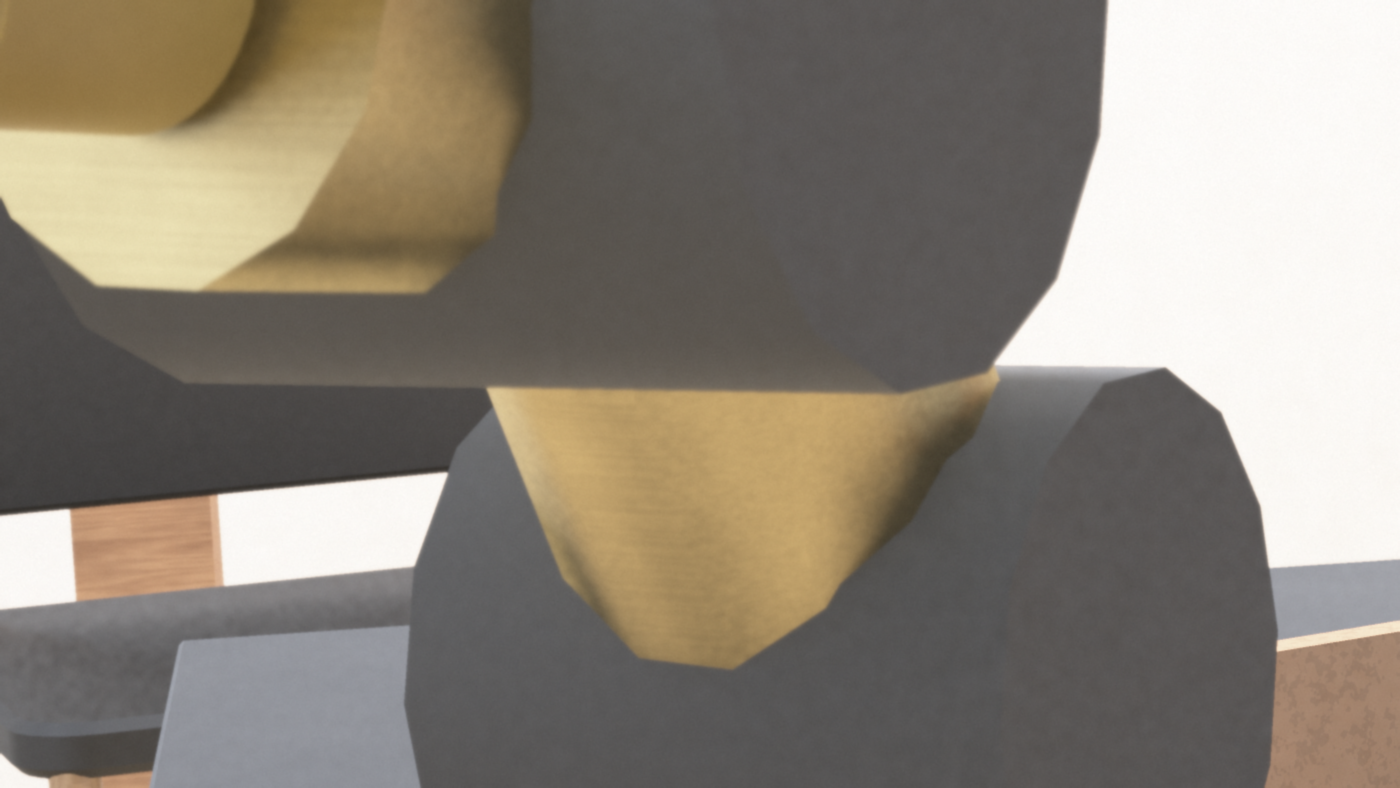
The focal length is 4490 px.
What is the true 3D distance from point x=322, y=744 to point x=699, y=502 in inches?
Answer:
32.0 in
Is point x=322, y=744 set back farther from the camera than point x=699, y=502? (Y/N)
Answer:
Y
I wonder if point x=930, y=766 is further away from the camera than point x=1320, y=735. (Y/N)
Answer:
N
